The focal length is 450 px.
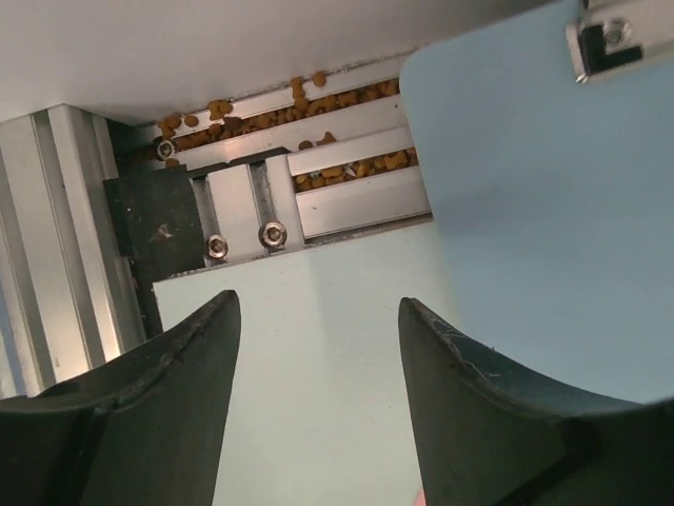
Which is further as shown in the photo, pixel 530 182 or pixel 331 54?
pixel 331 54

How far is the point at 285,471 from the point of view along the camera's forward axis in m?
0.202

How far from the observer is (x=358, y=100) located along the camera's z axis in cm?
23.4

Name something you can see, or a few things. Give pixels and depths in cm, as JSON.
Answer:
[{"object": "blue clipboard", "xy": [609, 211], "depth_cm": 16.6}]

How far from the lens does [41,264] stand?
21.0 cm

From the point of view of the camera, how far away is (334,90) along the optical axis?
0.233m

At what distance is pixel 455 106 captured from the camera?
170 mm

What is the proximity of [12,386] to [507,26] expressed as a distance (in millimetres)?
269

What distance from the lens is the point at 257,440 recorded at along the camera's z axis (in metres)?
0.203

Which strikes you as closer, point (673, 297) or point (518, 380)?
point (518, 380)

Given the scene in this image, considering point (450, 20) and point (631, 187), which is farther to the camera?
point (450, 20)

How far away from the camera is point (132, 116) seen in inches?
9.19

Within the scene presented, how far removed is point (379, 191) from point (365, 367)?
0.254 ft

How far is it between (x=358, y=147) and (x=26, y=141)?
156 millimetres

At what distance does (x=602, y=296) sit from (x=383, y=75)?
0.142m

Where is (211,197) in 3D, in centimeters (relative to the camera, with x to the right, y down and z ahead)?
(-6.1, -2.7, 21.8)

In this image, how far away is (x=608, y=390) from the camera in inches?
6.83

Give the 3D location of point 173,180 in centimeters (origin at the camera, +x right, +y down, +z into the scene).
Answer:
(-8.0, -3.5, 21.8)
